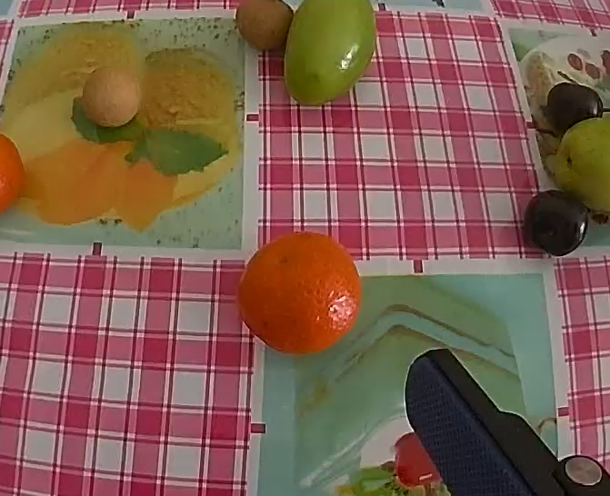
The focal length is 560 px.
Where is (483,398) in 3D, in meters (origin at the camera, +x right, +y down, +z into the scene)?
(0.033, 0.027, 0.095)

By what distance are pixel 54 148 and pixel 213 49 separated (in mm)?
85

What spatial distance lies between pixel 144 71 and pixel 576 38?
224 millimetres

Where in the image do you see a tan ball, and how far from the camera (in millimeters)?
[110, 95], 206 millimeters

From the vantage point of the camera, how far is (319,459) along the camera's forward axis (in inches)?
7.28

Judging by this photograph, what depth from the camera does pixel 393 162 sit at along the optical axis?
0.227 m

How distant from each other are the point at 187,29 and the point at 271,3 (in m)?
0.045

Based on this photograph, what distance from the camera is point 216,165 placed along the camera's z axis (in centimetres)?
22.0

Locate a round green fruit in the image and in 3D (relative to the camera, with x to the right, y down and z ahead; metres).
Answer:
(603,164), at (0.121, -0.028, 0.199)

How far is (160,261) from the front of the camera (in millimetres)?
204

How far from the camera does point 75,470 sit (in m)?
0.175

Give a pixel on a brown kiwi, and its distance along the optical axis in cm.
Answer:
(263, 19), 22.1 cm

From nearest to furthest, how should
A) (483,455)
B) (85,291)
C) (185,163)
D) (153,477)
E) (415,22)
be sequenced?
(483,455) < (153,477) < (85,291) < (185,163) < (415,22)

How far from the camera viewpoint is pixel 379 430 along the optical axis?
7.48 inches

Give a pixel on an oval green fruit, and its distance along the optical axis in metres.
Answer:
(327,42), 0.207 metres

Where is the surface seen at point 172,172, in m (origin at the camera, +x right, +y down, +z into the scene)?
(-0.053, -0.030, 0.217)

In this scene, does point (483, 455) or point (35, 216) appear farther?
point (35, 216)

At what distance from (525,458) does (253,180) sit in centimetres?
16.1

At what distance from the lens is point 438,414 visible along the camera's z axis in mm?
103

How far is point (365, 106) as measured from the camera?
0.769ft

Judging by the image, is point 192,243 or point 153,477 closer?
point 153,477
